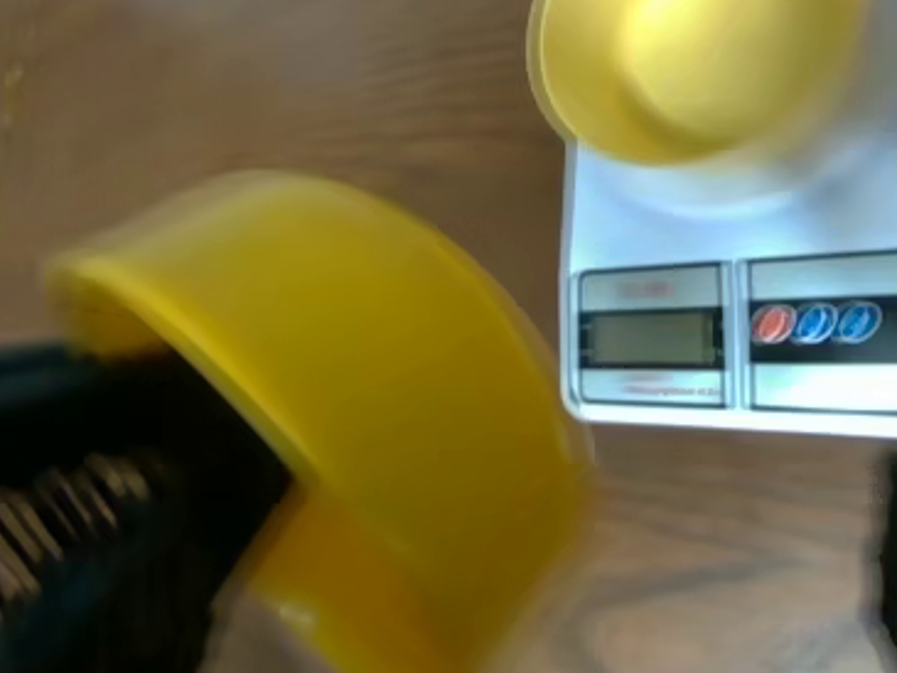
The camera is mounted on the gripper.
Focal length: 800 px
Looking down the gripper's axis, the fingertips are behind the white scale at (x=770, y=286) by 19.2 cm.
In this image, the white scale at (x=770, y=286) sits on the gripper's right.
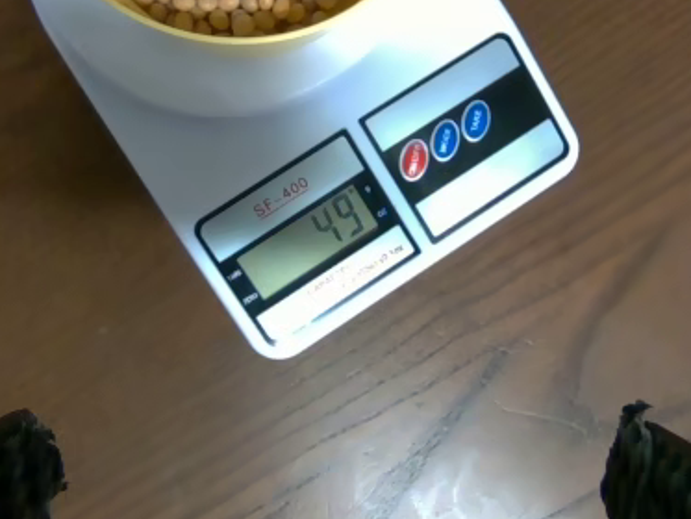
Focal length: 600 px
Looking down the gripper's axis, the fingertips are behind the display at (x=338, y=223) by 13.6 cm.
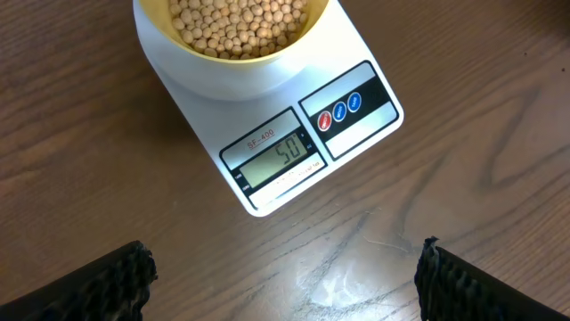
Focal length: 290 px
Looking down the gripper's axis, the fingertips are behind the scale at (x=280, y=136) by 13.8 cm.
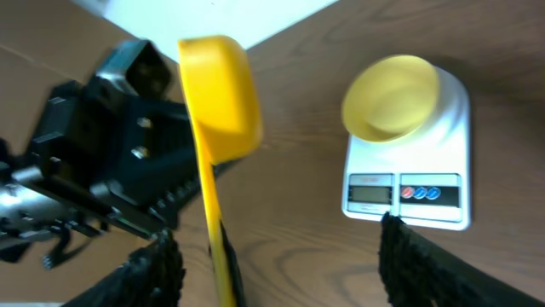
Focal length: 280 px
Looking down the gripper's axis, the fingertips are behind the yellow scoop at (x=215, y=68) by 4.3 cm.
